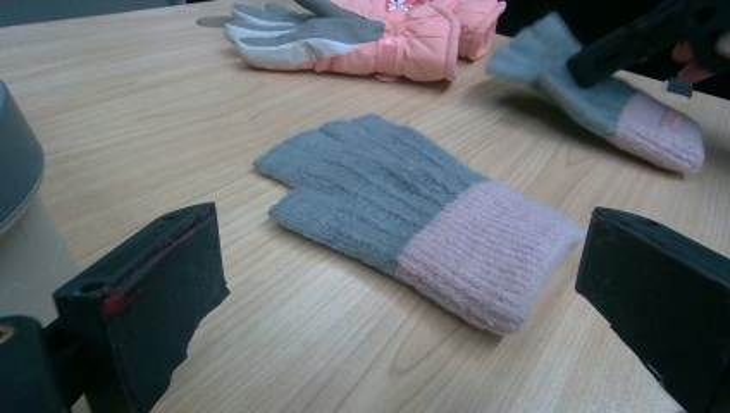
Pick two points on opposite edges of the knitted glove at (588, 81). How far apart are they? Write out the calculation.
Real size ~ 14.9 cm
Endpoints: (514, 38), (703, 148)
Size in pixels = sqrt((703 - 514)**2 + (148 - 38)**2) = 219 px
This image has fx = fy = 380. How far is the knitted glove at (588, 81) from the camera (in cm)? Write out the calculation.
Depth = focal length * real size / size in pixels = 380 * 14.9 / 219 = 25.9 cm
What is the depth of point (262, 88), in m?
0.293
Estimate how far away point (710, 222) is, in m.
0.207
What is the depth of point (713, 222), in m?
0.208
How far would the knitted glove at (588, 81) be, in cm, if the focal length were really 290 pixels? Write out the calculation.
Depth = focal length * real size / size in pixels = 290 * 14.9 / 219 = 19.7 cm
